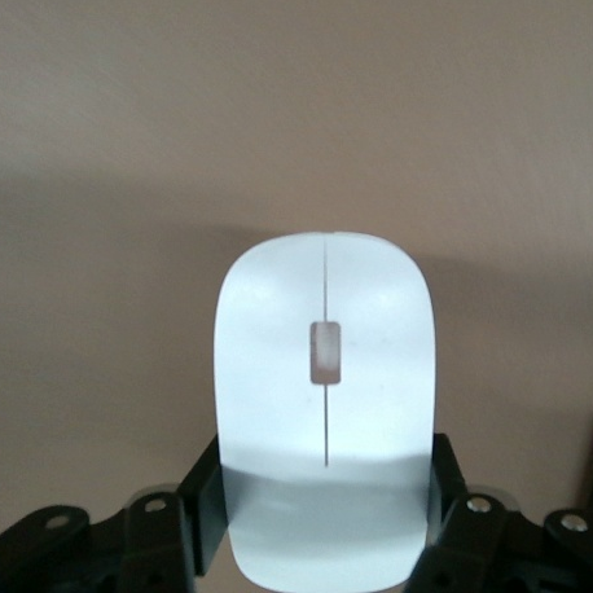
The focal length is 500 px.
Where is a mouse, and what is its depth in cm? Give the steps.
Pixel: (325, 347)
Endpoints: (216, 412), (433, 412)
Size in pixels = 433 - 216 = 217 px
Actual size ~ 5.7 cm
Depth = focal length * actual size / size in pixels = 500 * 5.7 / 217 = 13.1 cm
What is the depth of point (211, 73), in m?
0.181
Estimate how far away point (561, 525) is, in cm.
10.9
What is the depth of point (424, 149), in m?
0.189
